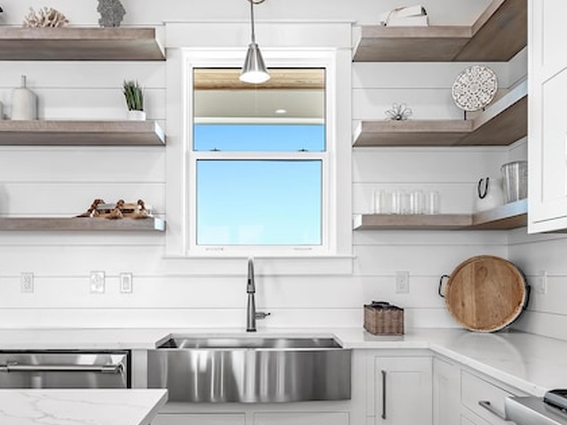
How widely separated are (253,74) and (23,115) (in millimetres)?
1256

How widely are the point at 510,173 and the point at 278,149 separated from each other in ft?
4.23

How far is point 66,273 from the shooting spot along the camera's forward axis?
336 centimetres

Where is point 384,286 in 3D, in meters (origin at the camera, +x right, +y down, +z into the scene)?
(0.55, 0.41, 3.41)

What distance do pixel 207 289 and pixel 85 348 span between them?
0.81 meters

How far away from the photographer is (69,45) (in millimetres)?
3174

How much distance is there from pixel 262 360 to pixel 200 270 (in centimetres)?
84

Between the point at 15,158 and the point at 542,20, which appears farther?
the point at 15,158

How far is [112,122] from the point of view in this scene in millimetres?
3073

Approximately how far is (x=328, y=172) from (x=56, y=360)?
1.73m

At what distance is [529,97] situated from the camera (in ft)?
7.74

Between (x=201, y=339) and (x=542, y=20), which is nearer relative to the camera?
(x=542, y=20)

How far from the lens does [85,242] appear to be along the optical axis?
337cm

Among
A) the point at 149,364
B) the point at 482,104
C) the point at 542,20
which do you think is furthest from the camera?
the point at 482,104

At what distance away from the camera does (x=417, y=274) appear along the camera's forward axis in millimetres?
3414

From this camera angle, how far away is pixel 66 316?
3.33 metres

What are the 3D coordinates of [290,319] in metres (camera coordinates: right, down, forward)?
(0.04, 0.58, 3.38)

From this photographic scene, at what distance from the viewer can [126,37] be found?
310 centimetres

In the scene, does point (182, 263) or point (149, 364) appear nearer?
point (149, 364)

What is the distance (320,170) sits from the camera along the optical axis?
3531mm

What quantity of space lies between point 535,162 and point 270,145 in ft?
5.20

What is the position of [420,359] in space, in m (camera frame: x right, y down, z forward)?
(0.61, 0.65, 2.76)

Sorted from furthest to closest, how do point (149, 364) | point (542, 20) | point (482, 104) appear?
point (482, 104), point (149, 364), point (542, 20)
